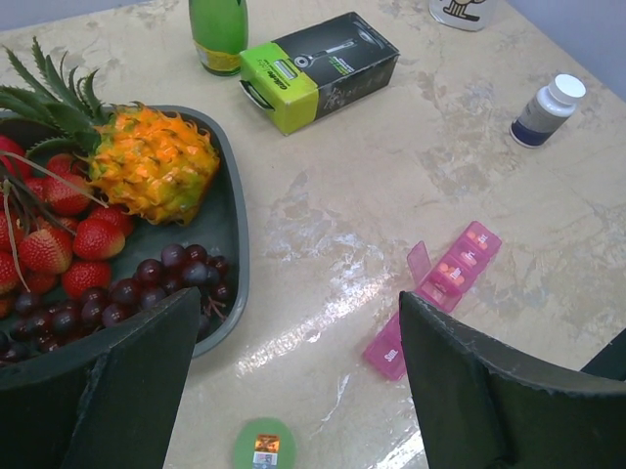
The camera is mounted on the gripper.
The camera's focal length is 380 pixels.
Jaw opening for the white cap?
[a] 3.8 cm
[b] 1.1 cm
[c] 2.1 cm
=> a
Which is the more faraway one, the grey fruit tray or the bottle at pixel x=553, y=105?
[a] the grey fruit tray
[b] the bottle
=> b
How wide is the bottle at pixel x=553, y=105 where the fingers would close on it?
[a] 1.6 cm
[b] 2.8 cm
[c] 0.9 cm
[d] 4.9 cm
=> d
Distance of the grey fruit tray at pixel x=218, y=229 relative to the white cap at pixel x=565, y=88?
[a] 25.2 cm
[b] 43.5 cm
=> b
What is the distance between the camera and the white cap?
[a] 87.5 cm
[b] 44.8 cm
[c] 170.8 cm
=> b
